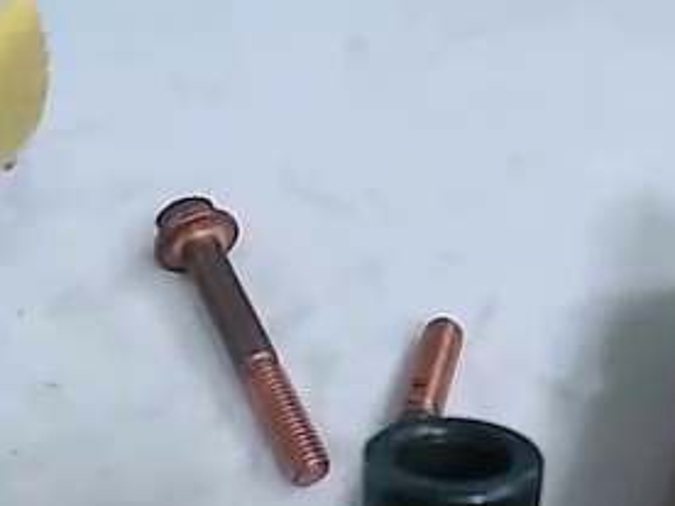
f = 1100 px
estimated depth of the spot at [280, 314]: 10.4 in
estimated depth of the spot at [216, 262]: 10.3 in
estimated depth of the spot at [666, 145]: 12.3 in
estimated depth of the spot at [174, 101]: 12.3 in
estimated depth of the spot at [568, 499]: 9.2 in
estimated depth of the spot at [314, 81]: 12.6 in
